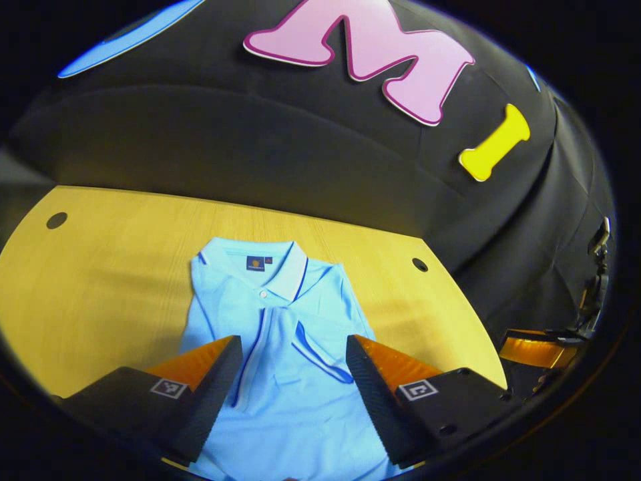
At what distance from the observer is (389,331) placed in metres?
0.30

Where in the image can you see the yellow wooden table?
(90,280)

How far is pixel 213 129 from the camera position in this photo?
24.0cm

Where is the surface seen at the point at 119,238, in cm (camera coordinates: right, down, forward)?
(-30.3, -0.5, 21.6)

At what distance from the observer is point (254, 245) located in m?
0.32

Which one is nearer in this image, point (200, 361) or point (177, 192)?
point (200, 361)

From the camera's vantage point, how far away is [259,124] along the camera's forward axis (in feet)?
0.84

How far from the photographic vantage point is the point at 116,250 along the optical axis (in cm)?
20.2

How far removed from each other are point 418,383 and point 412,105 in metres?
0.40

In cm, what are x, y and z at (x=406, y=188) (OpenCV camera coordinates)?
(19.1, -13.0, 43.3)

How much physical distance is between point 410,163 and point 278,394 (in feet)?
1.52

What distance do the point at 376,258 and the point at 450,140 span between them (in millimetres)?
336

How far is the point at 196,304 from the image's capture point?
208mm

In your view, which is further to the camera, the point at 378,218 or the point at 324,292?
the point at 378,218

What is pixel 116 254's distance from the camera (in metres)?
0.20

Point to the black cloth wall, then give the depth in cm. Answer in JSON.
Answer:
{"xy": [217, 153], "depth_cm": 28.0}

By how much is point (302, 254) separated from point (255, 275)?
0.303 feet

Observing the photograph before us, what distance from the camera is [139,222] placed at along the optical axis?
10.20 inches

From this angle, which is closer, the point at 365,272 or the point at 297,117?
the point at 297,117

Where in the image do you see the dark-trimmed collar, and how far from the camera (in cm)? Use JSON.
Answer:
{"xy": [288, 278], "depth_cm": 29.5}
